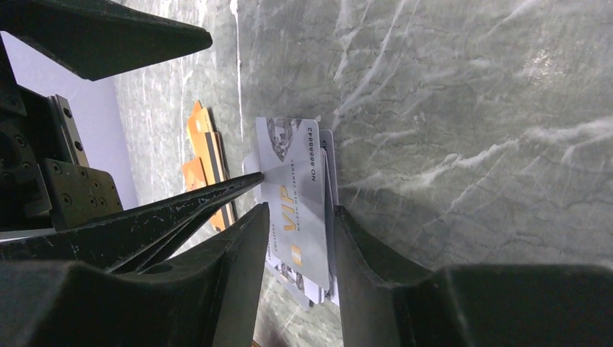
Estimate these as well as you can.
lens-to-point (371, 24) distance: 0.115 m
depth of point (53, 54): 0.153 m
depth to point (116, 238): 0.117 m
depth reading for point (384, 91): 0.117 m
point (116, 238) ↔ point (478, 107) distance: 0.133 m
measured depth of point (478, 107): 0.092 m
less depth (point (542, 24) vs point (376, 123)): Point (542, 24)
